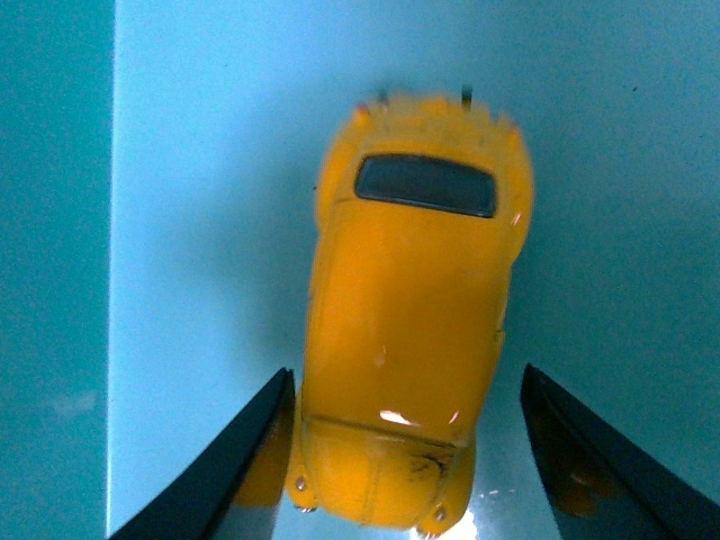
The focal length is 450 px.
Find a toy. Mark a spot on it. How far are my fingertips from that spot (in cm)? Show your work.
Where the fingertips would meet: at (399, 371), depth ≈ 10.2 cm
Toy: at (423, 208), depth ≈ 8.5 cm
Forward = object depth - fingertip depth = 8.5 - 10.2 = -1.7 cm
Right of the fingertips ≈ 0.3 cm
Down from the fingertips ≈ -3.4 cm
Straight-line distance = √(forward² + right² + down²) = √((-1.7)² + 0.3² + (-3.4)²) = 3.8 cm
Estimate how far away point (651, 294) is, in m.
0.116
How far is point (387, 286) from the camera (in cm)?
8.5
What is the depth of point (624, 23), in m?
0.117
